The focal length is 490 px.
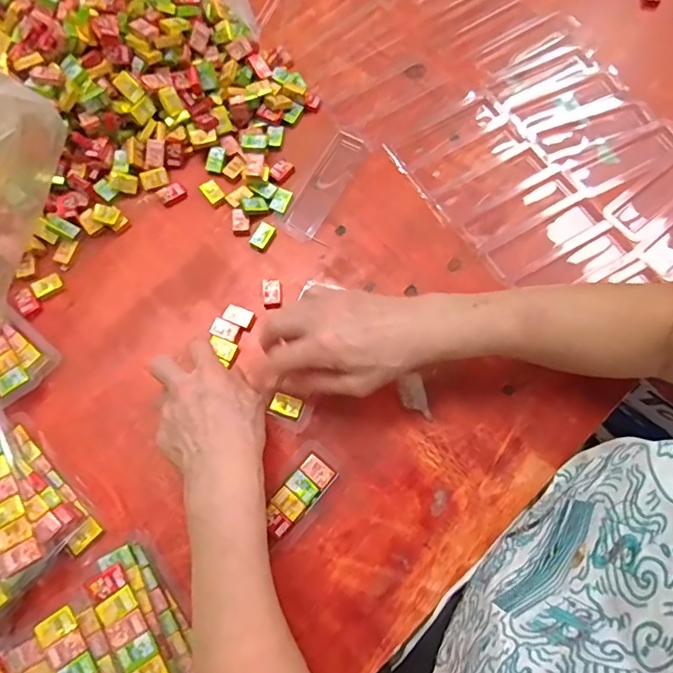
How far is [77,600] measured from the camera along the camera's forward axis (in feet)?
1.195

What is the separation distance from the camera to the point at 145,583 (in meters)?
0.368

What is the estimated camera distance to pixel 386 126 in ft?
1.722

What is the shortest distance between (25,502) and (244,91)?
42.5cm

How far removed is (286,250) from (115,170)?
191 millimetres

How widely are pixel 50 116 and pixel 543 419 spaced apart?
1.568 ft

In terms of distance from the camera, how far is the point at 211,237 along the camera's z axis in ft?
1.592

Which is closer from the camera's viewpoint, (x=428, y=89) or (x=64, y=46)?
(x=64, y=46)

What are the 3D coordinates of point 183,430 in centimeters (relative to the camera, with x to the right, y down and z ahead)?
(-11.2, 6.9, 36.0)

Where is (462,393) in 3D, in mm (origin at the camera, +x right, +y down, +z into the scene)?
(112, 50, 438)

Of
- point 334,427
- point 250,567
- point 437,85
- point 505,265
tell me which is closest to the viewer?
point 250,567

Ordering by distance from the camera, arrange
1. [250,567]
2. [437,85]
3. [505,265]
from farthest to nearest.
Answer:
[437,85]
[505,265]
[250,567]

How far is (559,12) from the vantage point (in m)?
0.570

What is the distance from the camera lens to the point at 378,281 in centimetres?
47.5

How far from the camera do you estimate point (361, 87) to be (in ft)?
1.783

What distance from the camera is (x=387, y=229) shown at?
0.488 metres

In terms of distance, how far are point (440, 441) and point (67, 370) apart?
1.094 feet

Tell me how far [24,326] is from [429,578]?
0.415m

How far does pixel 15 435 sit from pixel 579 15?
73.6cm

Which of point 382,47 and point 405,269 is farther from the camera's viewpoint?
point 382,47

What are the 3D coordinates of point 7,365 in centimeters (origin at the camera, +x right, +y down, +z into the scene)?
(-28.2, 2.5, 42.1)

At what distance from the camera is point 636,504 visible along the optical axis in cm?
25.7

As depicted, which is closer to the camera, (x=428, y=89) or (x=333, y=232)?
(x=333, y=232)
